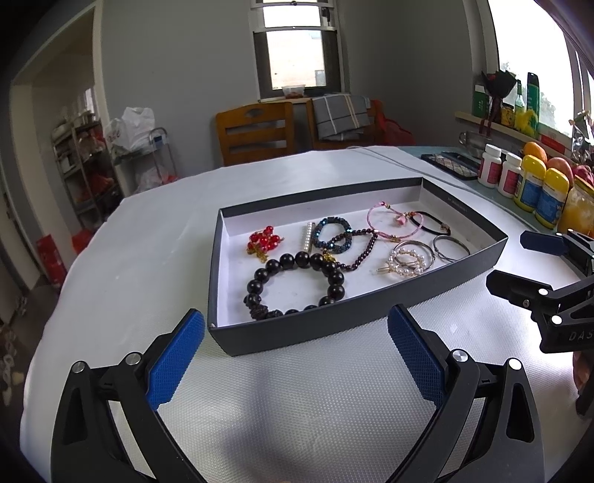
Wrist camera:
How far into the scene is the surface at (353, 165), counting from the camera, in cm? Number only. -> 47
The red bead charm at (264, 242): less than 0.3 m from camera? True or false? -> True
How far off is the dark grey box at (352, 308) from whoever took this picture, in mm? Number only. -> 146
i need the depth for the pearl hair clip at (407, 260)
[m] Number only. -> 0.22
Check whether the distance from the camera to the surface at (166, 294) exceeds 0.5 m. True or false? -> False
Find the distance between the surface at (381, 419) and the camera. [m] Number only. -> 0.11
